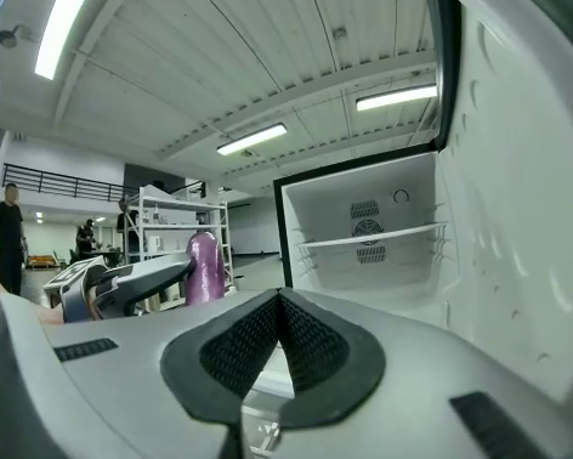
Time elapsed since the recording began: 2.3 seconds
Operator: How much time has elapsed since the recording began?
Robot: The elapsed time is 2.3 seconds.
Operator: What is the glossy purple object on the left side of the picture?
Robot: It appears to be an eggplant.
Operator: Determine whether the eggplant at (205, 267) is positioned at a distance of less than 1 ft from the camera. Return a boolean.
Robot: True
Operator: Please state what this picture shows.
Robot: The picture shows a wrist or gripper camera's view of an open, nearly empty refrigerator and a purple eggplant held by another gripper in a large indoor space.
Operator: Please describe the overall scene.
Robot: The scene is a large indoor space with a white ceiling and bright strip lights, viewed from just behind a pale gripper with dark jaws. An open refrigerator with a bare shelf stands on the right, while a second gripper holds a purple eggplant on the left. White shelving, a railed upper level and a few people are visible in the background.
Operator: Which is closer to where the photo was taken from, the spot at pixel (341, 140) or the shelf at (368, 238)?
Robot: The shelf at (368, 238).
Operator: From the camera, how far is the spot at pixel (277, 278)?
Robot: 14.8 ft.
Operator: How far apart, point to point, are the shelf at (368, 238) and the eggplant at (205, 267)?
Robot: 1.2 ft.
